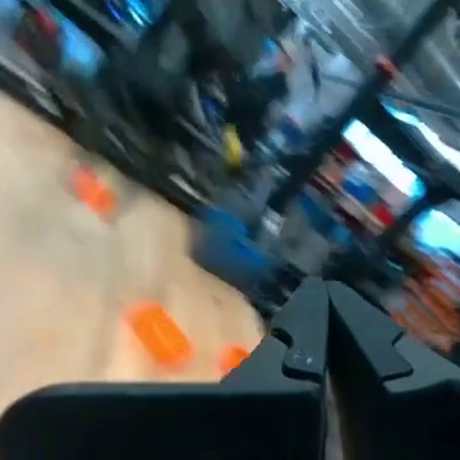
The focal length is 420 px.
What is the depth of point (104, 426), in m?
0.035
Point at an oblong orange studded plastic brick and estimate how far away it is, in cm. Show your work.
Pixel: (160, 334)
Edges: (137, 306), (183, 363)
Size in pixels = √((183 - 137)² + (363 - 306)²) = 73 px
Physical size ≈ 7.5 cm
Depth = focal length · physical size / size in pixels = 420 · 7.5 / 73 = 43.2 cm
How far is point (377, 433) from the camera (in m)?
0.064
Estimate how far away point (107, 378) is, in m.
0.336
